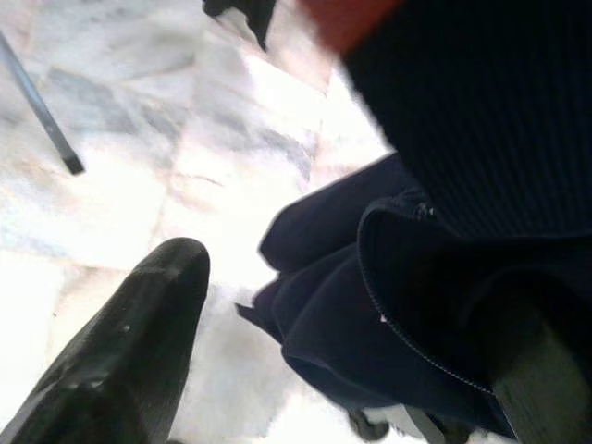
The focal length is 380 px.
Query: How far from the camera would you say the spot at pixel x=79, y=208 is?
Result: 0.661 metres
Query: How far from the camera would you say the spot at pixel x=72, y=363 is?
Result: 0.056 metres
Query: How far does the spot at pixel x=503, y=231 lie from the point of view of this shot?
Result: 0.065 metres
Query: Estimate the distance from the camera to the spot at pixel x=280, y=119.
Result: 0.860 metres
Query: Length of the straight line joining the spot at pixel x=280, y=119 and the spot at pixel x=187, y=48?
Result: 0.263 metres
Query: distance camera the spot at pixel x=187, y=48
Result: 0.842 metres
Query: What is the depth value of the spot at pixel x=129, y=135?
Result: 0.734 metres
